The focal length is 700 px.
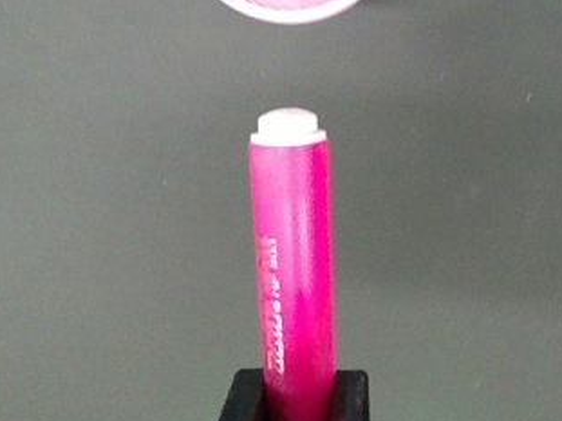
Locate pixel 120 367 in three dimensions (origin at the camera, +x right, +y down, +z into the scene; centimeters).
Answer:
(-12.8, 12.6, 58.4)

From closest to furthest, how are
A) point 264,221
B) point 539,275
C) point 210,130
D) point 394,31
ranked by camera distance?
1. point 264,221
2. point 394,31
3. point 210,130
4. point 539,275

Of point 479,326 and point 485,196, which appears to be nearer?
point 485,196

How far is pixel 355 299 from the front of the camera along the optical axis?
509 millimetres

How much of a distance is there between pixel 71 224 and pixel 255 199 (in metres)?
0.382

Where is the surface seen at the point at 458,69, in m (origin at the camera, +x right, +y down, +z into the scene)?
(0.102, -0.081, 0.393)

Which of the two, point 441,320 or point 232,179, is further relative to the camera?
point 441,320

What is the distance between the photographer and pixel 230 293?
521 millimetres

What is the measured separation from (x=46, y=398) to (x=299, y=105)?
14.28 inches

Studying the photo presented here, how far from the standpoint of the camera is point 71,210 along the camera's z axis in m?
0.490

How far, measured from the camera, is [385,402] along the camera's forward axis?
1.882ft

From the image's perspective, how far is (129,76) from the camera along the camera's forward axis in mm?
423

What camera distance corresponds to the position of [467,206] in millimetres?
449

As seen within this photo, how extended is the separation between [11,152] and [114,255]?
0.326ft

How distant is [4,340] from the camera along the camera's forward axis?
580 mm

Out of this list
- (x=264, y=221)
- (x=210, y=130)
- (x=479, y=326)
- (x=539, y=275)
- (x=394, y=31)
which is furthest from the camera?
(x=479, y=326)

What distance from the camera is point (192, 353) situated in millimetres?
564

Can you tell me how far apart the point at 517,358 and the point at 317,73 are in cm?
27.9

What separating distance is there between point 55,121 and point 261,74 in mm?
136

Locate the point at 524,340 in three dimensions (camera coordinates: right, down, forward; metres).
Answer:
(0.183, 0.098, 0.515)

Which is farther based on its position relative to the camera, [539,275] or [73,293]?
[73,293]

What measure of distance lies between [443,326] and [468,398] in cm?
8.6

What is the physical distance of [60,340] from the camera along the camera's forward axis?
0.572m
